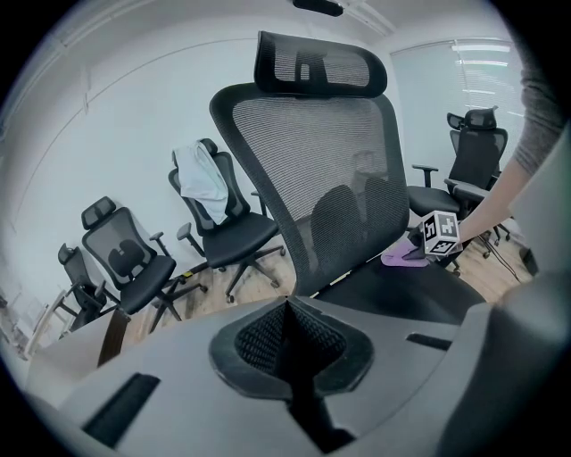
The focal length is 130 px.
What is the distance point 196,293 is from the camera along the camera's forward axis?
1.061m

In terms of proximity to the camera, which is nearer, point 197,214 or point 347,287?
point 347,287

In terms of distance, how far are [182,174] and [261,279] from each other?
1.006 metres

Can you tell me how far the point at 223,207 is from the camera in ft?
3.240

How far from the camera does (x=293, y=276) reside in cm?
101.5

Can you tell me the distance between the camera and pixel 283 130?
0.231 meters

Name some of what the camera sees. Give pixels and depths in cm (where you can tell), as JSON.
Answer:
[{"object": "mesh backrest", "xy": [330, 170]}, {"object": "white cloth", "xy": [201, 174], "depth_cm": 85.6}]

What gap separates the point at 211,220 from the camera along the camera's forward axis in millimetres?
999

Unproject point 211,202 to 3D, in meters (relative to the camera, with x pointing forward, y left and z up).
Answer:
(0.933, 0.553, 0.216)

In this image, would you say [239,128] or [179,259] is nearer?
[239,128]

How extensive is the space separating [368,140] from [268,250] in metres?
1.088

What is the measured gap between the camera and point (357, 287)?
1.239ft

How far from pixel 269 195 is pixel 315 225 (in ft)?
0.368

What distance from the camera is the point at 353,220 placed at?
0.310 meters

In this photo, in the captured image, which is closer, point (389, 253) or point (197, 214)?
point (389, 253)

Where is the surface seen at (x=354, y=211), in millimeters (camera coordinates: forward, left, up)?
(306, -169, 46)

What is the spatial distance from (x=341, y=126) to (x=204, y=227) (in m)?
1.084

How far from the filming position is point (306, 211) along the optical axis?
0.877 ft
